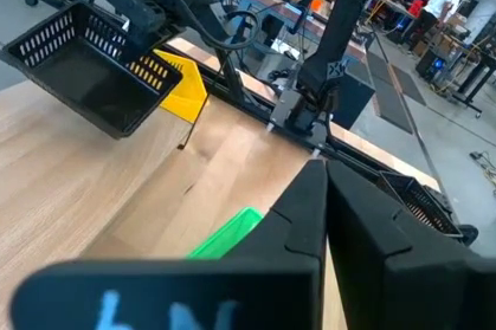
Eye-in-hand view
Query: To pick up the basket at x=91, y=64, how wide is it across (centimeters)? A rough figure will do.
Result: 11
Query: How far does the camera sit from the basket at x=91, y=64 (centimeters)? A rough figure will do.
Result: 48
